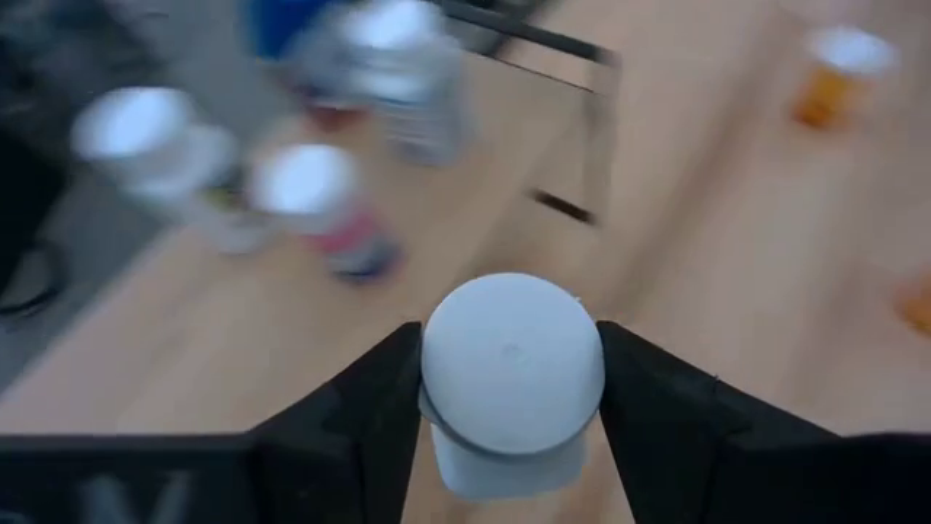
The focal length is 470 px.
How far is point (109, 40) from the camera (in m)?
2.184
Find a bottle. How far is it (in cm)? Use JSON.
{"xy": [306, 184], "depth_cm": 20.7}
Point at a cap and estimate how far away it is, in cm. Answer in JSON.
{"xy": [512, 361], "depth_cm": 9.7}
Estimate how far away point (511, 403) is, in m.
0.094
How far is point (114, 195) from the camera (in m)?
1.772
